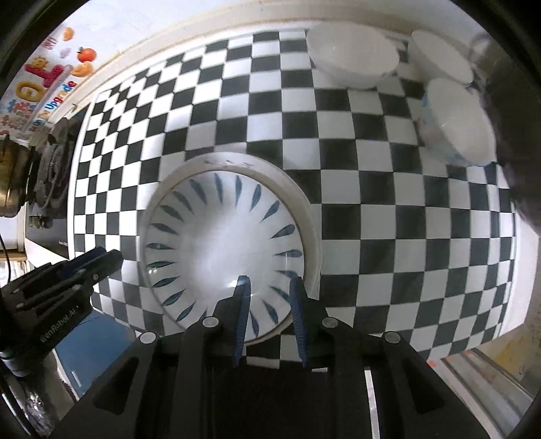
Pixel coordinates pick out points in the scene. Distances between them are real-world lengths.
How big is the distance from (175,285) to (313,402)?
0.766 feet

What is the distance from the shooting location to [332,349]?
6.4cm

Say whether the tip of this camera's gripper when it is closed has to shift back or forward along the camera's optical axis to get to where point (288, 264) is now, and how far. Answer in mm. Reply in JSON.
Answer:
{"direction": "forward", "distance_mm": 56}

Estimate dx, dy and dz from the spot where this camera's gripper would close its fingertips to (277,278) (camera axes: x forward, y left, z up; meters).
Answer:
(0.065, -0.005, -0.011)

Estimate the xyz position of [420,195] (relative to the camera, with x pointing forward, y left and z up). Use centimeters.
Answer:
(18.8, -16.7, 3.7)

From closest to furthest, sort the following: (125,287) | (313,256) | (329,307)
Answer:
(313,256), (329,307), (125,287)

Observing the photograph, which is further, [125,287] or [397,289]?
[125,287]

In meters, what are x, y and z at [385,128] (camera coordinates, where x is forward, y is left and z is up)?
(0.193, -0.131, 0.114)

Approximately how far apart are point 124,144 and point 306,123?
28.0 centimetres

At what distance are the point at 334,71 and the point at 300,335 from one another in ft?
0.842

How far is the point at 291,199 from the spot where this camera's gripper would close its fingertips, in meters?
0.073

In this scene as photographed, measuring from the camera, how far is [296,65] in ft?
0.685

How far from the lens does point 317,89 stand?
0.206 m

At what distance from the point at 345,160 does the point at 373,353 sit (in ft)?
0.620

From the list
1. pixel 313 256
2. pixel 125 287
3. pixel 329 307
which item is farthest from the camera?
pixel 125 287

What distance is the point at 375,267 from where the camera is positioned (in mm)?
198

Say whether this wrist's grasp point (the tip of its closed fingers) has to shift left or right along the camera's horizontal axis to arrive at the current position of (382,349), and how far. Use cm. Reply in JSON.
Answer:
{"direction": "right", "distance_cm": 4.1}

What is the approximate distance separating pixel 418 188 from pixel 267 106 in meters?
0.198

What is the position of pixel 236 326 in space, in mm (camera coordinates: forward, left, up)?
(77, 14, -40)

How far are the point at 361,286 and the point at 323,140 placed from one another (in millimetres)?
162

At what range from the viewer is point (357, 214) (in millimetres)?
201

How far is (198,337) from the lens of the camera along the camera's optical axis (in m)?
0.065

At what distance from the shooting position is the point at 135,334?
252 mm

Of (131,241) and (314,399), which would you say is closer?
(314,399)

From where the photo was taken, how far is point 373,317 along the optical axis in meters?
0.198

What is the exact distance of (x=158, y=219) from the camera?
197mm

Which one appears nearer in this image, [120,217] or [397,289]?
[397,289]
